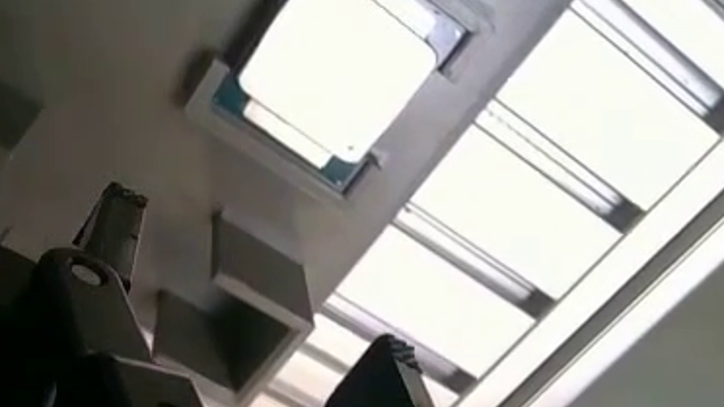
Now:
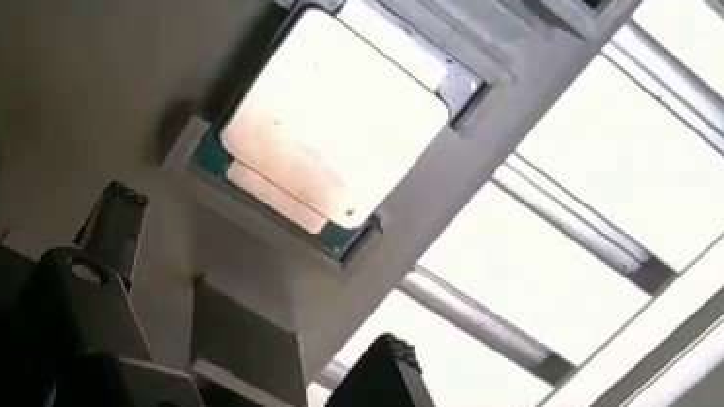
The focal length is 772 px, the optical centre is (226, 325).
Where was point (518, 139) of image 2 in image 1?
[498, 85]
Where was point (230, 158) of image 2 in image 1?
[247, 98]
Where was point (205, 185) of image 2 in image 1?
[224, 124]
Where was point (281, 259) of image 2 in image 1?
[290, 192]
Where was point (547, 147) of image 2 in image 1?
[525, 94]
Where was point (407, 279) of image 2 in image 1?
[401, 216]
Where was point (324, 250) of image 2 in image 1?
[328, 183]
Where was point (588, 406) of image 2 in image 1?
[566, 338]
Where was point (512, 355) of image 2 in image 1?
[498, 290]
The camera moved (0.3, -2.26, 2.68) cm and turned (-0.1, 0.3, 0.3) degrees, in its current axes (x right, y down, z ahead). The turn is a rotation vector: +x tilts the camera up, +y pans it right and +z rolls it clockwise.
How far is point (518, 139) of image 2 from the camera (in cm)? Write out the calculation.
In image 1: (498, 85)
Lens distortion: small
Corrected for the turn = (498, 85) rotated by (0.1, -0.3, -0.3) degrees = (492, 83)
Parallax in y = 83 − 139 = -56 px
Pixels from centre = 83 − 325 = -242 px
Depth = (focal length × move down − pixels from centre × move ahead) ÷ parallax = (772 × (-2.26) − (-242) × 2.68) ÷ (-56) = (-1744.72 − (-648.56)) ÷ (-56) = -1096.16 ÷ (-56) = 19.6 cm
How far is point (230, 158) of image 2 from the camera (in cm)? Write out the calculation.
In image 1: (247, 98)
Lens distortion: small
Corrected for the turn = (247, 98) rotated by (0.1, -0.3, -0.3) degrees = (242, 96)
Parallax in y = 96 − 158 = -62 px
Pixels from centre = 96 − 325 = -229 px
Depth = (focal length × move down − pixels from centre × move ahead) ÷ parallax = (772 × (-2.26) − (-229) × 2.68) ÷ (-62) = (-1744.72 − (-613.72)) ÷ (-62) = -1131 ÷ (-62) = 18.2 cm
